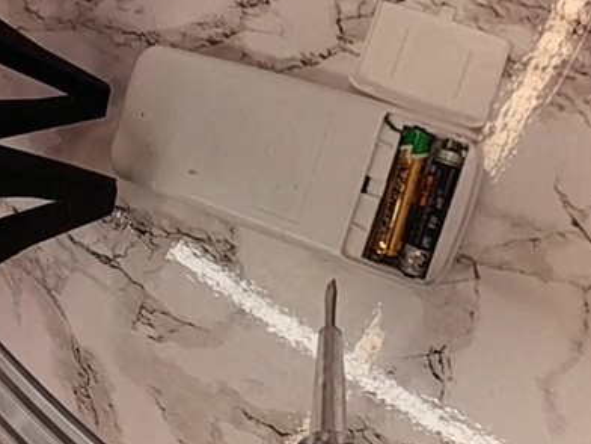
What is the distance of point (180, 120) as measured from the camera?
18.1cm

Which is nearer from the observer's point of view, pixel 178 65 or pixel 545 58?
pixel 545 58

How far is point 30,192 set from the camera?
0.146m

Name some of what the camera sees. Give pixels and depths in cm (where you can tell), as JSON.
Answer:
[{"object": "thin clear-handled screwdriver", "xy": [326, 361]}, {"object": "detached white back panel", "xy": [433, 67], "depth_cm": 16.8}]

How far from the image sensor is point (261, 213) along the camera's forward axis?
174mm

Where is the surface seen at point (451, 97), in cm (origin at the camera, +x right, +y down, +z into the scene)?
(5.3, -4.2, 16.7)

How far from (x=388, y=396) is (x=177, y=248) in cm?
10.0

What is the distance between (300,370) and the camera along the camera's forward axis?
19.1 centimetres

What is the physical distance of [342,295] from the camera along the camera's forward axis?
185mm

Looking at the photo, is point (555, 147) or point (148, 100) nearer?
point (555, 147)

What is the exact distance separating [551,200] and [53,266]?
0.213 metres

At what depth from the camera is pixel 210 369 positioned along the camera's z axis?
8.02 inches

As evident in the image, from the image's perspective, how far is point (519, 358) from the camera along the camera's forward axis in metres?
0.166

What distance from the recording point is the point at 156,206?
0.678ft

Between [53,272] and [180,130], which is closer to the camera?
[180,130]

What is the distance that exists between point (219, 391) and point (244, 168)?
0.305ft

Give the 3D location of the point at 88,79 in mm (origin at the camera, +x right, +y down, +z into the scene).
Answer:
(-80, -54, 185)

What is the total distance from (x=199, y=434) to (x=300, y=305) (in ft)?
0.249
